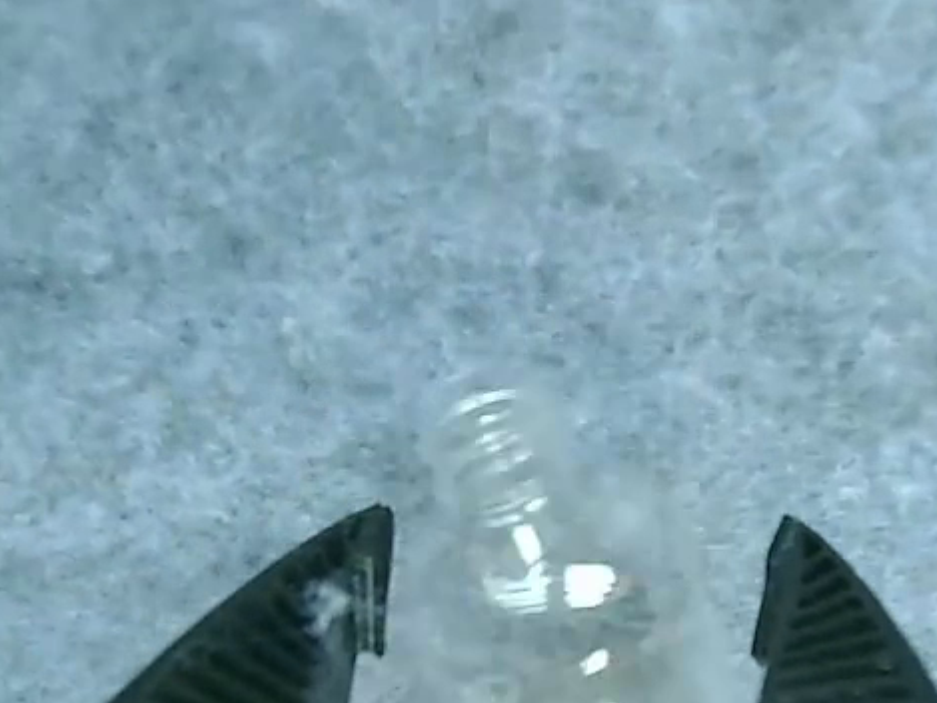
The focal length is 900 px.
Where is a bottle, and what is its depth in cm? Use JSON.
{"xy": [568, 656], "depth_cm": 15.8}
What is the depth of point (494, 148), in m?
0.12
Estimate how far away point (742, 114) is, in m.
0.12
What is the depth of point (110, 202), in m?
0.13
